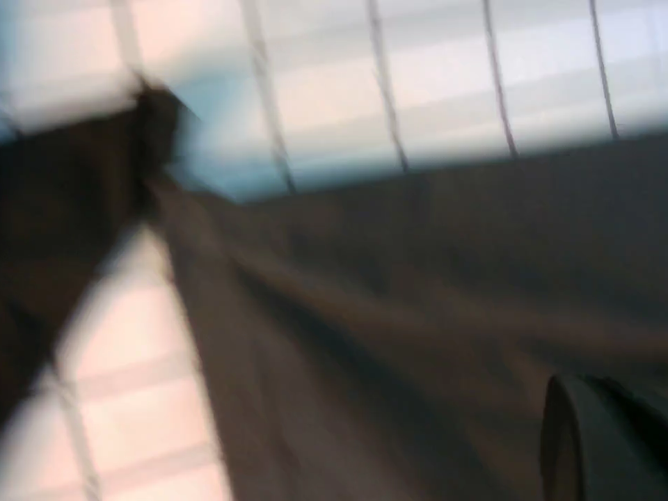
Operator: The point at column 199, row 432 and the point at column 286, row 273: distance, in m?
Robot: 0.068 metres
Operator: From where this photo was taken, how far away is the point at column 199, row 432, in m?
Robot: 0.238 metres
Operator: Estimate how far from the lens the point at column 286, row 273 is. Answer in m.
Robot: 0.235 metres
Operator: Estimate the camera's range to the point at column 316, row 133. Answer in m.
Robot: 0.240 metres
